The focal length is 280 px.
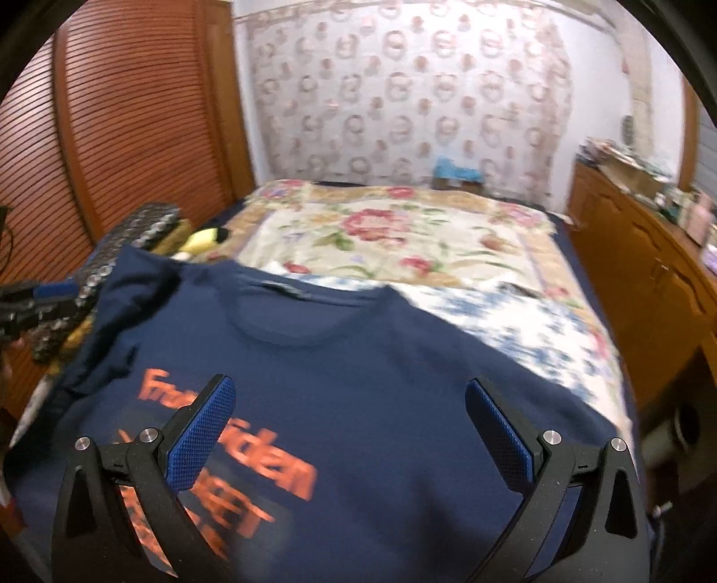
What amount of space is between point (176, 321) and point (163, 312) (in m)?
0.03

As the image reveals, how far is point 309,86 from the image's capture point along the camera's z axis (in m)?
1.49

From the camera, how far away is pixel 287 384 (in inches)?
8.33

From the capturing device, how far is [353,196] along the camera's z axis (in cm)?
121.2

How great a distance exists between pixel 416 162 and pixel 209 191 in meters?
1.32

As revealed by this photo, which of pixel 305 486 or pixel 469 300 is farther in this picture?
pixel 469 300

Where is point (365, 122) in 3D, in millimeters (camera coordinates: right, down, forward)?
(106, -1174, 1598)

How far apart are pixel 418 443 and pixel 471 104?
6.194 feet

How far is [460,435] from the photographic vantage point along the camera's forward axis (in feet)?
0.54

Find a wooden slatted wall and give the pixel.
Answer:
(112, 135)

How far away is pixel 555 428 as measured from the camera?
15.0cm

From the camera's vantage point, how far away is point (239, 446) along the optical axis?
0.552 ft

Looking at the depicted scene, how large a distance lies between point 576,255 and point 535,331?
0.92 metres

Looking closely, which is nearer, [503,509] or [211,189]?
[503,509]

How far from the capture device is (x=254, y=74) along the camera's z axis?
1.46 metres

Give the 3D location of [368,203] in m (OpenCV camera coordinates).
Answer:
(0.079, -0.401, 1.142)

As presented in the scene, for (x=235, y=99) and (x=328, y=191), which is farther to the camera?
(x=235, y=99)

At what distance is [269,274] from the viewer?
32.2 centimetres
